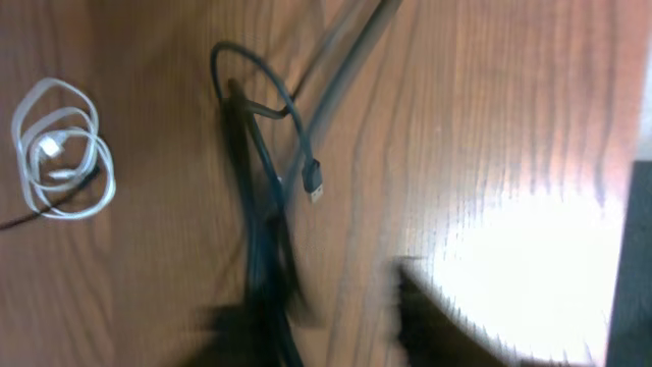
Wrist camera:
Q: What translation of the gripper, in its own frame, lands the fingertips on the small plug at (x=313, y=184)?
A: 1.0 centimetres left, 5.0 centimetres down, 19.0 centimetres forward
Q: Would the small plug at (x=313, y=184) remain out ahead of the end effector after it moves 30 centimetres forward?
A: Nope
